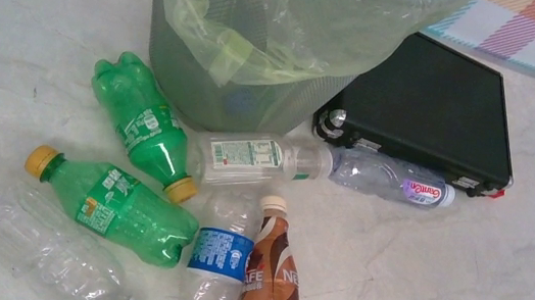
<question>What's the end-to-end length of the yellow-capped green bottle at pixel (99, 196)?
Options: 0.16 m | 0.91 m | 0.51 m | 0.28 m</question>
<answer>0.16 m</answer>
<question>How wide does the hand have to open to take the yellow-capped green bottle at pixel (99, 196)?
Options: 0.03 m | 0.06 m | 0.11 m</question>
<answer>0.06 m</answer>
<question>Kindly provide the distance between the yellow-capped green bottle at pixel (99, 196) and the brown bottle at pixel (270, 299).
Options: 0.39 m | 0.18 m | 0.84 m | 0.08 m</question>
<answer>0.18 m</answer>
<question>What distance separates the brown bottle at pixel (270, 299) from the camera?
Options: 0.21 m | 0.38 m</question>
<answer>0.38 m</answer>
